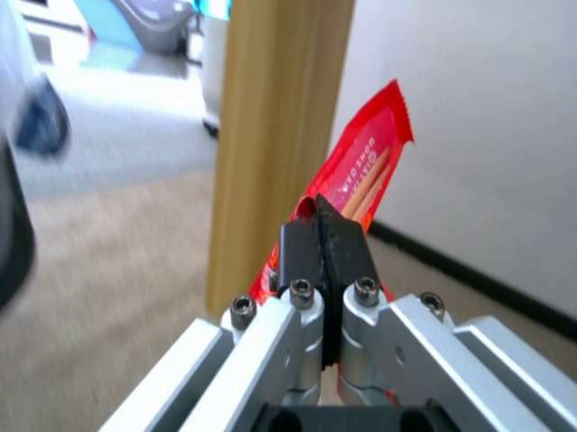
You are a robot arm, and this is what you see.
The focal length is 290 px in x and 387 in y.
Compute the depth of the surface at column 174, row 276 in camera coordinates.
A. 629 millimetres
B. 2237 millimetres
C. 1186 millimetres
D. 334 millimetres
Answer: A. 629 millimetres
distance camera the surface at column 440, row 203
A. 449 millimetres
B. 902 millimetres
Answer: B. 902 millimetres
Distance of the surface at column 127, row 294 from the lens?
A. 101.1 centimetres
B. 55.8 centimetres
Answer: B. 55.8 centimetres
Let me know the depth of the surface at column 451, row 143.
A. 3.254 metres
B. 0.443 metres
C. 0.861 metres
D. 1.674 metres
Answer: C. 0.861 metres
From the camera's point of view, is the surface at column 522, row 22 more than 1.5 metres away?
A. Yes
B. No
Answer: B. No
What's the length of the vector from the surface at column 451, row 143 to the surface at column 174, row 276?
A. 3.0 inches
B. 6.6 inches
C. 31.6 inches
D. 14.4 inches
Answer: C. 31.6 inches
